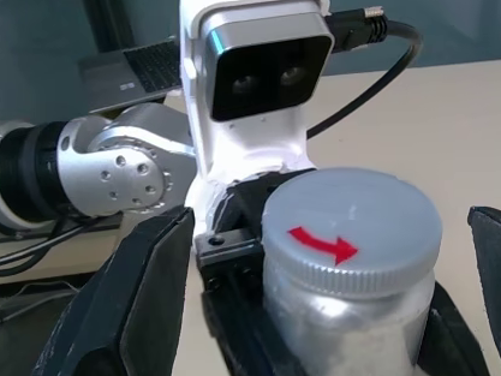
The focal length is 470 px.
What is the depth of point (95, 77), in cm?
75.3
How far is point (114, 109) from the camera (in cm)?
64.3
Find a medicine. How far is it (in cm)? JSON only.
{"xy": [362, 323], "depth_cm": 13.9}
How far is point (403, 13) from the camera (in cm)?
115.5
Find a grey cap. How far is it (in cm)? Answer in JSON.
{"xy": [321, 239], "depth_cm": 13.9}
